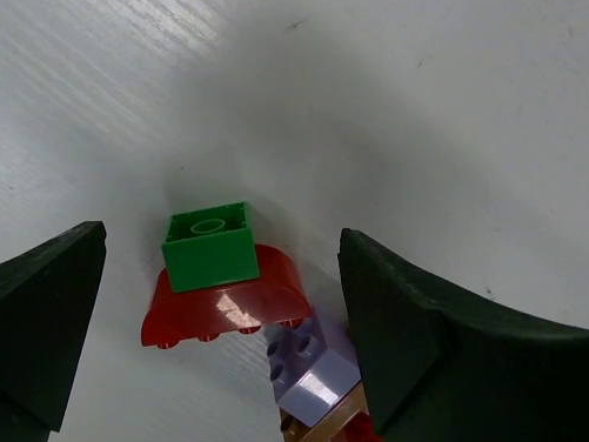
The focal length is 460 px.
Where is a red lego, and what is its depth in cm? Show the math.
Location: (269, 299)
Edges: (151, 307), (299, 281)
Span in pixels = √((299 - 151)² + (307 - 281)²) = 150 px
True span ≈ 5.5 cm
Depth = focal length × true span / span in pixels = 460 × 5.5 / 150 = 16.9 cm
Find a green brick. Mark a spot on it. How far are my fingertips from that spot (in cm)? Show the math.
Where the fingertips would meet: pixel (218, 237), depth ≈ 14.9 cm
Green brick: pixel (207, 248), depth ≈ 16.0 cm
Forward = object depth - fingertip depth = 16.0 - 14.9 = 1.1 cm
Right of the fingertips ≈ -0.4 cm
Down from the fingertips ≈ 0.5 cm
Distance = √(forward² + right² + down²) = √(1.1² + (-0.4)² + 0.5²) = 1.3 cm
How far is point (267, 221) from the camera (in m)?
0.191
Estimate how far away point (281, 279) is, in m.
0.167
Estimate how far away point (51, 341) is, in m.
0.108
